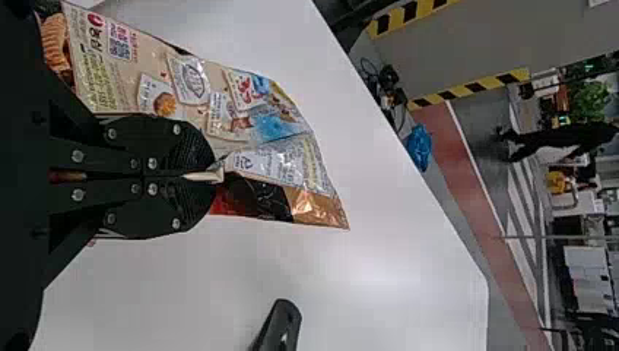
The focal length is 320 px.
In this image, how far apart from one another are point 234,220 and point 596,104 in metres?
10.191

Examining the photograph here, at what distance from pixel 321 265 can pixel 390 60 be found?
2.075 metres

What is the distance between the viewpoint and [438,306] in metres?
0.694

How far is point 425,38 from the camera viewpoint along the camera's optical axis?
2030 mm

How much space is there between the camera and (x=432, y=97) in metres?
2.256

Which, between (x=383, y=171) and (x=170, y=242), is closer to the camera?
(x=170, y=242)

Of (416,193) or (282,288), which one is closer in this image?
(282,288)

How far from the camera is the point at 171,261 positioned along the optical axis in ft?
0.930

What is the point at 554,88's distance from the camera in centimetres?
768.8

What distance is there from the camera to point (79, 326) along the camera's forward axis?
0.743ft

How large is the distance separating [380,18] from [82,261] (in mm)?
2204

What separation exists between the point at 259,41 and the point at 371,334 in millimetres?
456

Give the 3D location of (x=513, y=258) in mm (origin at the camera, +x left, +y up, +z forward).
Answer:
(-2937, -1242, 4653)

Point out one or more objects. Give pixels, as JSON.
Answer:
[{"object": "bag", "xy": [196, 95]}]

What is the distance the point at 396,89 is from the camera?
2.241m

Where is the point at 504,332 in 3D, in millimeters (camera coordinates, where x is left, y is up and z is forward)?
(-2361, -1972, 3908)

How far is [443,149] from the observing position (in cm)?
297.5

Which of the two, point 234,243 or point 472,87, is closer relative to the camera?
point 234,243
